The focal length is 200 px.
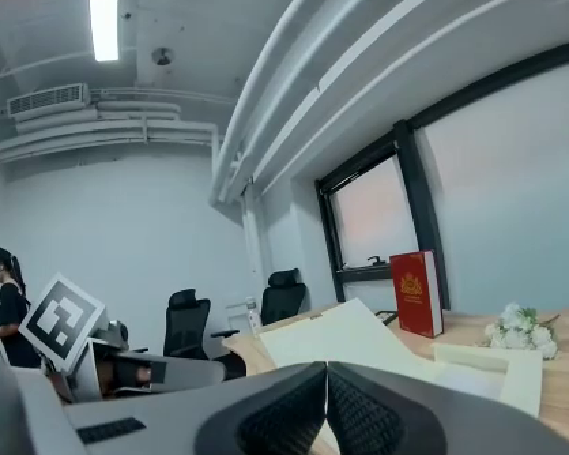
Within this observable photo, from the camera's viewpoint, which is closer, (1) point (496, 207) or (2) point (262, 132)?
(1) point (496, 207)

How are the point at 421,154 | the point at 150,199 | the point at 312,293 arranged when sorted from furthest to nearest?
the point at 150,199 → the point at 312,293 → the point at 421,154

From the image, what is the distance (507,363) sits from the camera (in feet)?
0.58

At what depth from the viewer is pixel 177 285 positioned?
6.894 feet

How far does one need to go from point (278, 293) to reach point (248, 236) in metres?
0.77

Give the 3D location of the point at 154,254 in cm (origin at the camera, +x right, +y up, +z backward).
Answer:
(-140.0, -24.5, -209.3)

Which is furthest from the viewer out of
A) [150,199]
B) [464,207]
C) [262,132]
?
[150,199]

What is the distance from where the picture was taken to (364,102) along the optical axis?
1.03 m

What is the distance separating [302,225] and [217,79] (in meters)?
1.98

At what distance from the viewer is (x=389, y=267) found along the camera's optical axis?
4.057 feet

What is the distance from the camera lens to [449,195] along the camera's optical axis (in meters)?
0.90

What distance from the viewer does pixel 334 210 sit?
1789mm

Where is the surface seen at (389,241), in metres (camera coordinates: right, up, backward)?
(0.708, -0.084, -1.268)

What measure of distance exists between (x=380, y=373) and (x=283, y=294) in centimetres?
169.2

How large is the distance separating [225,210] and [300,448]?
2.58 metres

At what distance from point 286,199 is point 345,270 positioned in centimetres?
80.6

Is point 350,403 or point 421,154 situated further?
point 421,154

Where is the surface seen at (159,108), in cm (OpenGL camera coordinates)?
(-139.6, 132.2, -207.1)

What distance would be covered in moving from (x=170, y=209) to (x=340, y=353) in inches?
94.80

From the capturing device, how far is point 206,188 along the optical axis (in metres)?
2.50

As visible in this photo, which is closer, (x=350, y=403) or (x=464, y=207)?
(x=350, y=403)

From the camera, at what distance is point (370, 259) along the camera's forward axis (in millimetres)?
1409

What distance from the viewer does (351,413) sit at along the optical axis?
63 mm
